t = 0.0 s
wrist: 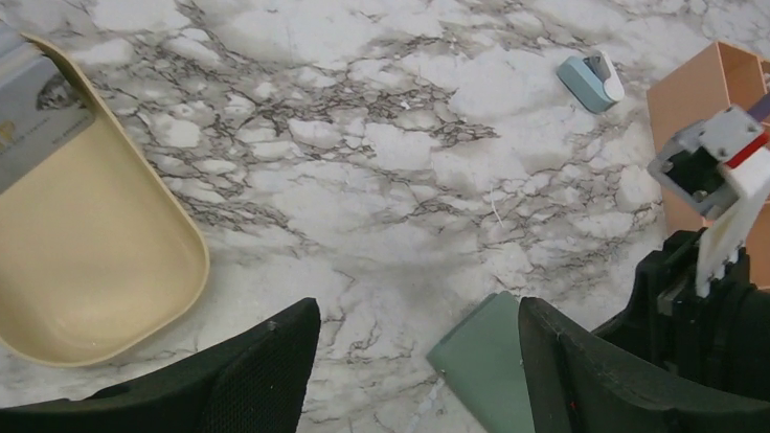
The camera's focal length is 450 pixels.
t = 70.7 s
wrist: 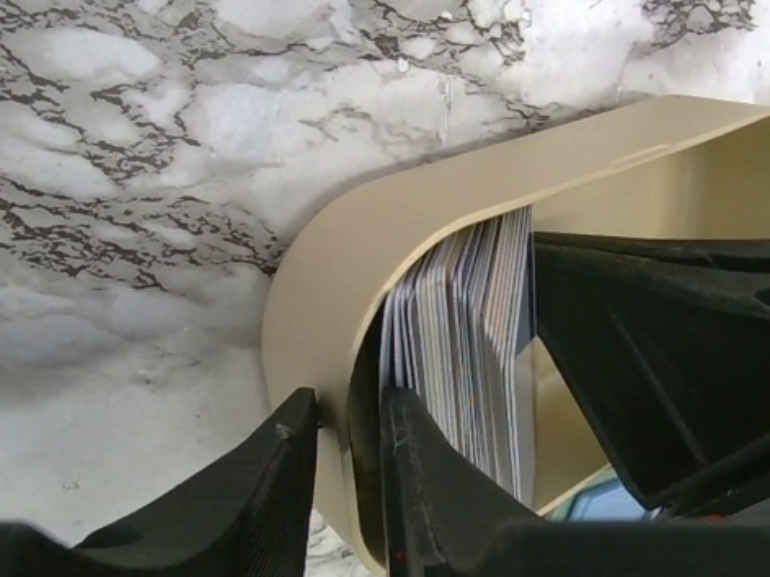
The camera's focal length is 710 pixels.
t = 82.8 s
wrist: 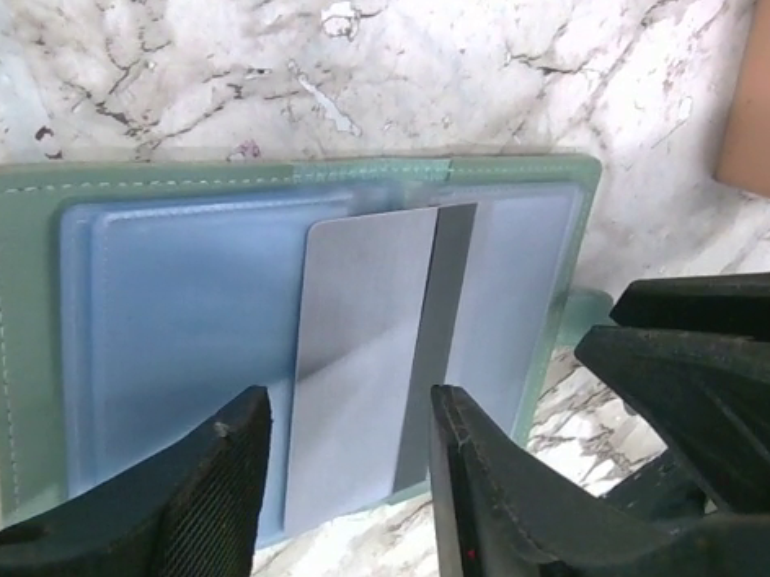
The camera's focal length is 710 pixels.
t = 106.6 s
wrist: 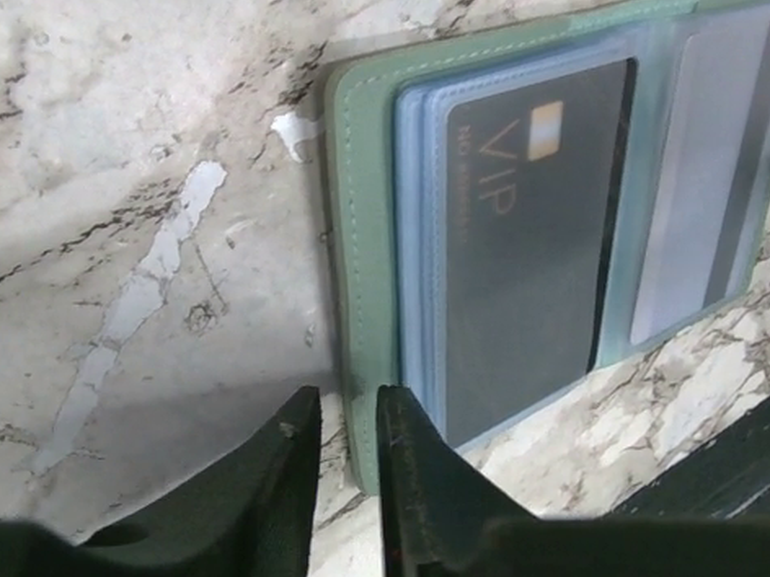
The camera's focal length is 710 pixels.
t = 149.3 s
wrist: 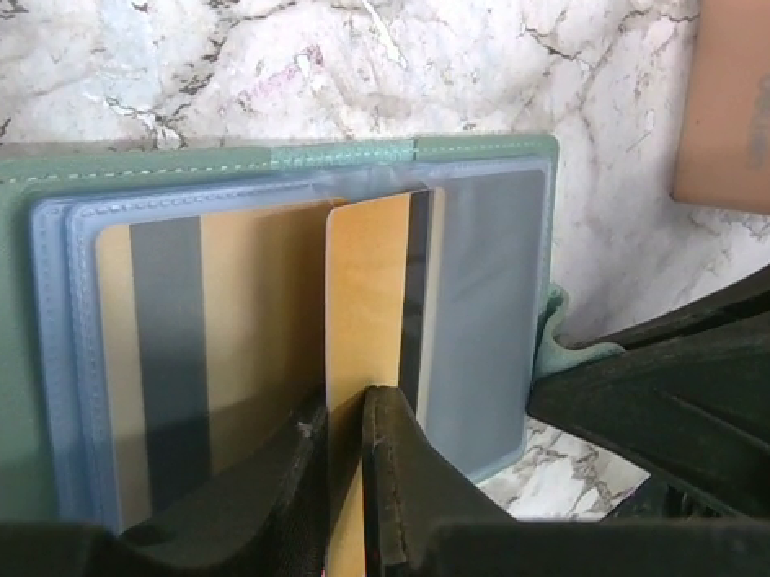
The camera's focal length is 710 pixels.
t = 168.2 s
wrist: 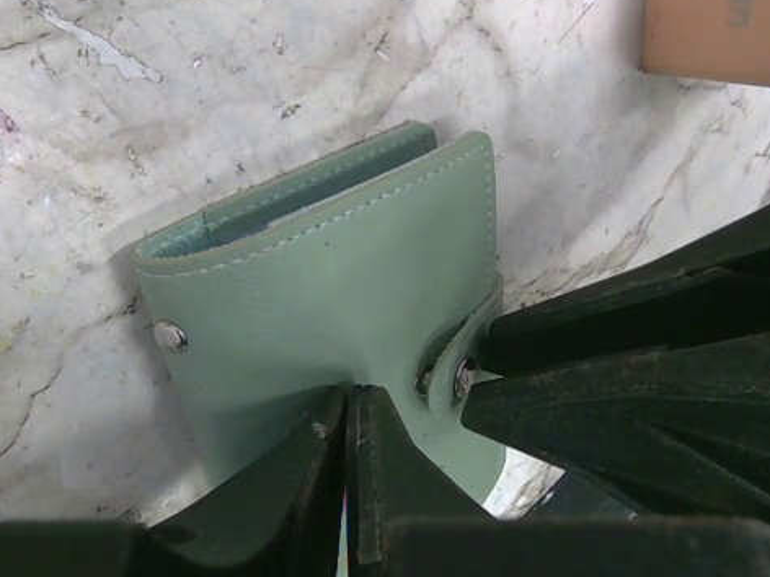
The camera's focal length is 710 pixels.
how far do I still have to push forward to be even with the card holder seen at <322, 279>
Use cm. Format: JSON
{"result_cm": 0.8}

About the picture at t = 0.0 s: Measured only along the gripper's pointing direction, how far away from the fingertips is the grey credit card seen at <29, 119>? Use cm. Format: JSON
{"result_cm": 13.6}

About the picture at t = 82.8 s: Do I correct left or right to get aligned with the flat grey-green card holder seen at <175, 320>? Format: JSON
{"result": "left"}

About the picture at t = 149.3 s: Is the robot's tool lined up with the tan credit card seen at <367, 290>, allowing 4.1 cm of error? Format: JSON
{"result": true}

